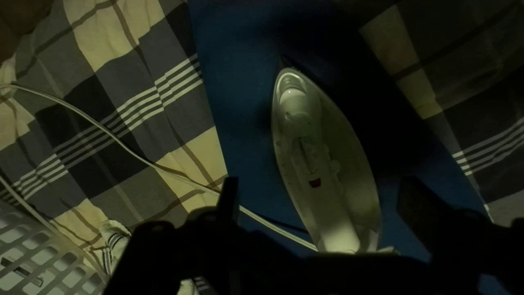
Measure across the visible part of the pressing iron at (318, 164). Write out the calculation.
Physical span ≈ 10.6 cm
Edges: (282, 179), (362, 147)
Span in pixels = sqrt((362 - 282)^2 + (179 - 147)^2) = 86 px
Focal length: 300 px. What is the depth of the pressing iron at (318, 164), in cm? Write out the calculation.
Depth = focal length * physical span / span in pixels = 300 * 10.6 / 86 = 37.0 cm
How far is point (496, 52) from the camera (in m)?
0.362
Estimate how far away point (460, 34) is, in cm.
35.6
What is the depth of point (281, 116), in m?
0.331
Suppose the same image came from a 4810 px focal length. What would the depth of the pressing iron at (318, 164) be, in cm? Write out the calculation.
Depth = focal length * physical span / span in pixels = 4810 * 10.6 / 86 = 592.9 cm
